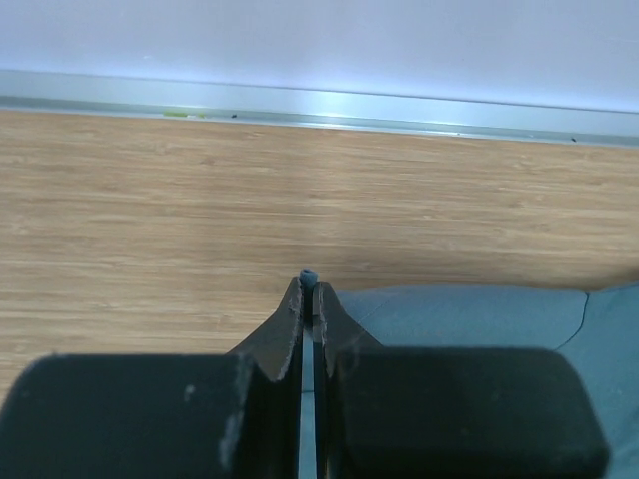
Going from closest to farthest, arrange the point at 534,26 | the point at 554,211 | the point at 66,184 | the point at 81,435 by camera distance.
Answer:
the point at 81,435 < the point at 534,26 < the point at 66,184 < the point at 554,211

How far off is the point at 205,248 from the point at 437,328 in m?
0.178

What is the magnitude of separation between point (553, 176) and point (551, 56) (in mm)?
91

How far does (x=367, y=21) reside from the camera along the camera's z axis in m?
0.234

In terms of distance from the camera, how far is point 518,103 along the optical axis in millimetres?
314

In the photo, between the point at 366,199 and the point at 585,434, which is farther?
the point at 366,199

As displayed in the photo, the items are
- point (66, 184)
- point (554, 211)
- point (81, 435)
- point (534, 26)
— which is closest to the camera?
point (81, 435)

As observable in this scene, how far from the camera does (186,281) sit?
276 mm

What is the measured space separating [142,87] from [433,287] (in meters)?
0.263

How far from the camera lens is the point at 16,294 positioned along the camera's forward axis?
26.7 cm

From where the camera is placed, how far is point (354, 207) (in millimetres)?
292

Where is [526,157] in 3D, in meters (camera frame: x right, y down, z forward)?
(0.162, -0.064, 0.307)

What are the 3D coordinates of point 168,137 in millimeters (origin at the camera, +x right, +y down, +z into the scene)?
(-112, -75, 290)

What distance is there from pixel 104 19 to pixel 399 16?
7.06 inches

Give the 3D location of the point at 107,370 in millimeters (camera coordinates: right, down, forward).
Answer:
(-18, 11, 33)

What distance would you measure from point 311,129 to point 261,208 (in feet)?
0.235

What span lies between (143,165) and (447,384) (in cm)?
29.6

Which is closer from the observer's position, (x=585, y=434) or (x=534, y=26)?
(x=585, y=434)

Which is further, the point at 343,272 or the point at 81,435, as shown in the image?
the point at 343,272

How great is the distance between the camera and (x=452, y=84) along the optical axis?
0.972 ft

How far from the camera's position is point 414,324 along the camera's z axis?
286 mm

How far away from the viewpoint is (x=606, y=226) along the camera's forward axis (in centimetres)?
30.3

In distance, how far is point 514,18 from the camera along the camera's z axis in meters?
0.227
